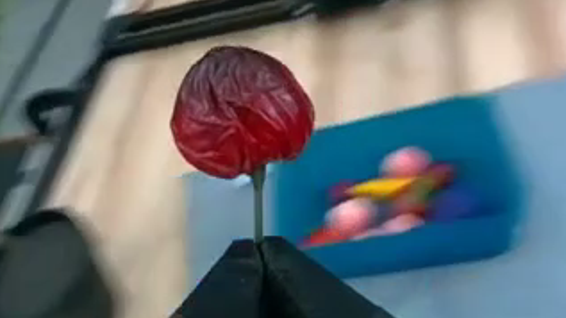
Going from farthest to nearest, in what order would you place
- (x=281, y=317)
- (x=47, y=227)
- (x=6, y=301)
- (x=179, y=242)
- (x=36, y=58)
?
(x=36, y=58)
(x=179, y=242)
(x=47, y=227)
(x=6, y=301)
(x=281, y=317)

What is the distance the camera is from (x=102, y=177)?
681 millimetres

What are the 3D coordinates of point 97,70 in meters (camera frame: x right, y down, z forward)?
(-0.277, -0.132, 0.832)

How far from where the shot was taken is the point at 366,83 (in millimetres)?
662

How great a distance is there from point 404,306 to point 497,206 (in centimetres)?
10.6

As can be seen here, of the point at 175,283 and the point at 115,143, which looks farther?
the point at 115,143

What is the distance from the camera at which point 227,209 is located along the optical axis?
59.5cm

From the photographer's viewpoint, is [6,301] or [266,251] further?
[6,301]

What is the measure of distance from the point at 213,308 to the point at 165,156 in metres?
0.616

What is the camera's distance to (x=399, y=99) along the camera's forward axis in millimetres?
632

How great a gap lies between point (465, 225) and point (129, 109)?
47.3cm

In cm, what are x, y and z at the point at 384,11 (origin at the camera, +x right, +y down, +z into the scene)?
(12.2, -18.1, 73.6)

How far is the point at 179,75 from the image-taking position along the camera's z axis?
30.46 inches

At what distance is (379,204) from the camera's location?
1.733ft

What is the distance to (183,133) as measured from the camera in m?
0.106

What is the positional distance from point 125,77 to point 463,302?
21.44 inches

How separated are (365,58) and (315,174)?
195 millimetres

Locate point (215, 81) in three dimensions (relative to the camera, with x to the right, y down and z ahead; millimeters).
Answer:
(-13, -14, 104)

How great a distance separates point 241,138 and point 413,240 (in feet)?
1.231

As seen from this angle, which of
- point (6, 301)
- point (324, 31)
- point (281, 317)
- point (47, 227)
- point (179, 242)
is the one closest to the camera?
point (281, 317)

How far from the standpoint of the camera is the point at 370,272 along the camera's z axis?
19.28 inches

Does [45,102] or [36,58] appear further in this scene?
[36,58]

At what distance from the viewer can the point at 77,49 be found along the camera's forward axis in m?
2.503
